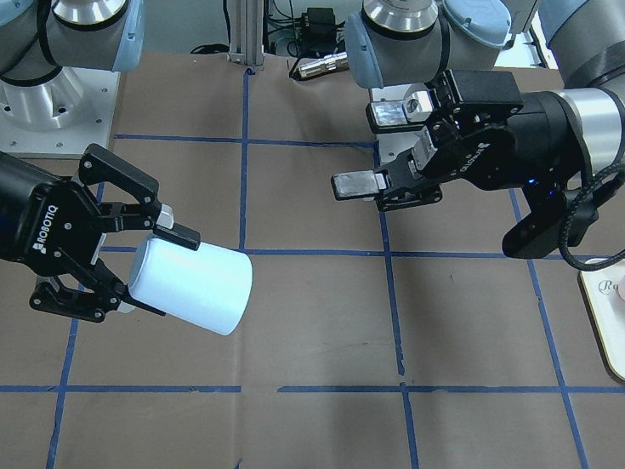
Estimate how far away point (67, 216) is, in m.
0.438
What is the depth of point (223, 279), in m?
0.481
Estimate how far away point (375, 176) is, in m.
0.497
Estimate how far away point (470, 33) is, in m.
0.920
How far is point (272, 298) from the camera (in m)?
0.929
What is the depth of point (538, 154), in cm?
45.1
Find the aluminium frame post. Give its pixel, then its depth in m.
(247, 7), 1.094 m
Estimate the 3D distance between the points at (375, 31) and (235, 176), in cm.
32.7
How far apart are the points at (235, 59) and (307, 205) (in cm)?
37.4
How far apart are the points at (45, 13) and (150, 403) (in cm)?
61.2
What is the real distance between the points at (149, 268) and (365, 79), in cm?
62.8
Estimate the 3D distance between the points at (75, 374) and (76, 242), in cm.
45.0
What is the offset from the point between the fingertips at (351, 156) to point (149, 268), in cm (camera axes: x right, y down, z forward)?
-15.6, 8.3, 1.8
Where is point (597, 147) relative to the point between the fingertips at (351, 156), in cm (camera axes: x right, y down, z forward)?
19.3, -1.1, 1.7
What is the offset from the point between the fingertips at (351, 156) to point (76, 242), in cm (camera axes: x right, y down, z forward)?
-21.2, 6.3, 1.3
